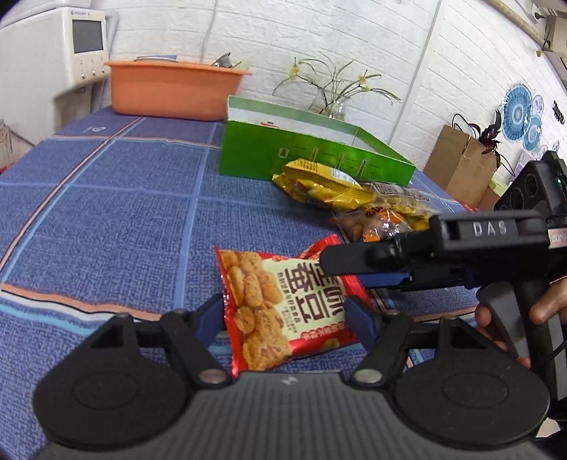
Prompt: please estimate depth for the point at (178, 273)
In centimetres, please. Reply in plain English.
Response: Depth: 16.8 cm.

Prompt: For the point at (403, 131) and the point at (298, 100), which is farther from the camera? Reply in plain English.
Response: The point at (403, 131) is farther.

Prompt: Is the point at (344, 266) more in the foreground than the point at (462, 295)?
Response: yes

